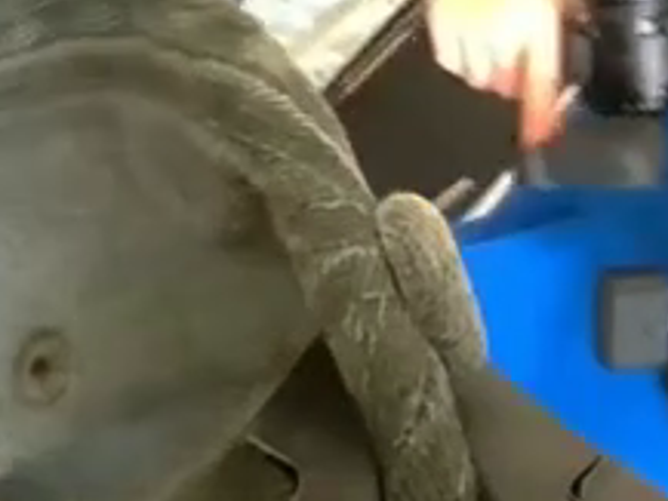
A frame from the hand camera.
How far off is the surface at column 72, row 127 from whoever took this picture?
0.094 m

How much distance lies between the surface at column 72, row 127 and the surface at column 281, row 311, point to point?
0.028 m

is the surface at column 472, row 471 more distant from the lens than the surface at column 386, row 112
True or false?
false

Can you see whether the surface at column 358, row 69 or the surface at column 183, row 216 is farther from the camera?
the surface at column 358, row 69

